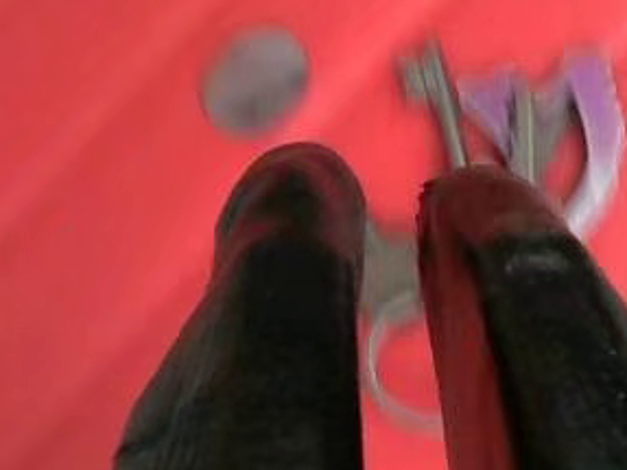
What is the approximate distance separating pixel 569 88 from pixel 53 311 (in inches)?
5.95

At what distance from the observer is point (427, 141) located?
0.230 metres

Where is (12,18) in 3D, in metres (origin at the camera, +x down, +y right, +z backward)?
(-0.063, -0.088, -0.256)

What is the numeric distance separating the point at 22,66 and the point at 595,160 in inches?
6.36

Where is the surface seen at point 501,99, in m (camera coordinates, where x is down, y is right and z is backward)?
(-0.036, 0.049, -0.228)

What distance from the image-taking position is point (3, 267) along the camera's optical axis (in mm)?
249

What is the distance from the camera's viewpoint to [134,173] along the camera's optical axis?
244 millimetres

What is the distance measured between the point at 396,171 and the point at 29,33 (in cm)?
11.4

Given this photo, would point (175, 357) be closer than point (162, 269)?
Yes

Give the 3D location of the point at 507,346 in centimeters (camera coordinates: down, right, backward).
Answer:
(0.8, 1.5, -6.6)

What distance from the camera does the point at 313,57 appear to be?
9.39 inches

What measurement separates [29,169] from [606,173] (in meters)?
0.157

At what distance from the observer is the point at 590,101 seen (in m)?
0.223

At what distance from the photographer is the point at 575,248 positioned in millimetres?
76

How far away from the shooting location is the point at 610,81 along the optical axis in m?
0.223

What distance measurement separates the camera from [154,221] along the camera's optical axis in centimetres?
24.2

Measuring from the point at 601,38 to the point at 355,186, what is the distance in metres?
0.161

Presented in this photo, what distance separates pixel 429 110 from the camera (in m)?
0.231

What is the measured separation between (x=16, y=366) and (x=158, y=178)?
0.064m
